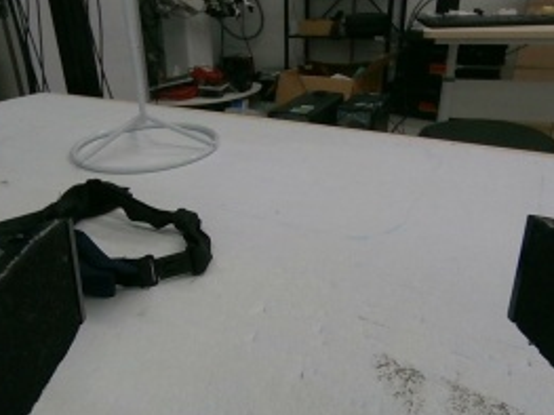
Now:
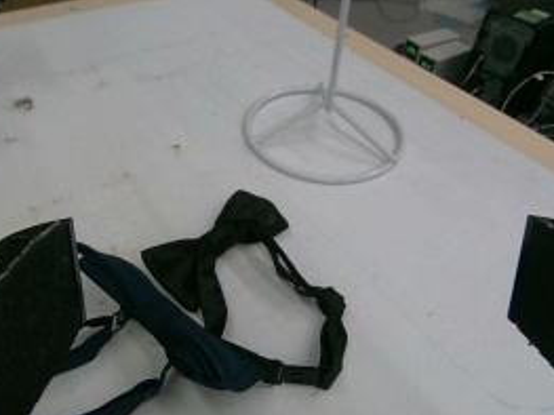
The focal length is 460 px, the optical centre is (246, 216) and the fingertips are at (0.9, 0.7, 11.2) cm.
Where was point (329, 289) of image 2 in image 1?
[181, 210]
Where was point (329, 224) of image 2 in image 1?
[170, 189]
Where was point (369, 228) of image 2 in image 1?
[206, 183]
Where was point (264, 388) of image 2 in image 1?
[141, 292]
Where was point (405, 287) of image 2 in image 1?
[250, 204]
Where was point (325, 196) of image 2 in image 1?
[160, 177]
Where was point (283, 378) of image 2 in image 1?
[157, 275]
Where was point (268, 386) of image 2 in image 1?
[145, 289]
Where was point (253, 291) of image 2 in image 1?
[110, 240]
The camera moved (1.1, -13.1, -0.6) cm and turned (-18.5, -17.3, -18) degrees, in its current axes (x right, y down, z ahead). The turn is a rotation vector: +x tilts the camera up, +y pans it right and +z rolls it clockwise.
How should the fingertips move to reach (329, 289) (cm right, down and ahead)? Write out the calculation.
Match in image 1: (181, 210)
Lens distortion: small
With the camera's turn undone = (181, 210) rotated by (18.5, 17.3, 18) degrees = (350, 57)
Parallax in y = 57 - 289 = -232 px
Pixels from centre = 57 - 216 = -159 px
Depth = (focal length * move down - pixels from centre * move ahead) / parallax = (460 * (-13.1) - (-159) * (-0.6)) / (-232) = (-6026 - 95.4) / (-232) = -6121.4 / (-232) = 26.4 cm
Right of the camera = (x - centre x) * depth / focal length = (329 - 246) * 26.4 / 460 = 4.8 cm
Down from the camera = (y - centre y) * depth / focal length = (289 - 216) * 26.4 / 460 = 4.2 cm
From the fingertips = (right, down, depth) - fingertips = (4.8, 4.2, 26.4) - (0.9, 0.7, 11.2) = (3.9, 3.5, 15.2) cm
Is that point where the fingertips would close? no
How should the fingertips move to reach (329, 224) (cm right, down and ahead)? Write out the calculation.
Match in image 1: (170, 189)
Lens distortion: small
With the camera's turn undone = (170, 189) rotated by (18.5, 17.3, 18) degrees = (346, 31)
Parallax in y = 31 - 224 = -193 px
Pixels from centre = 31 - 216 = -185 px
Depth = (focal length * move down - pixels from centre * move ahead) / parallax = (460 * (-13.1) - (-185) * (-0.6)) / (-193) = (-6026 - 111) / (-193) = -6137 / (-193) = 31.8 cm
Right of the camera = (x - centre x) * depth / focal length = (329 - 246) * 31.8 / 460 = 5.7 cm
Down from the camera = (y - centre y) * depth / focal length = (224 - 216) * 31.8 / 460 = 0.6 cm
From the fingertips = (right, down, depth) - fingertips = (5.7, 0.6, 31.8) - (0.9, 0.7, 11.2) = (4.8, -0.1, 20.6) cm
Is that point where the fingertips would close? no
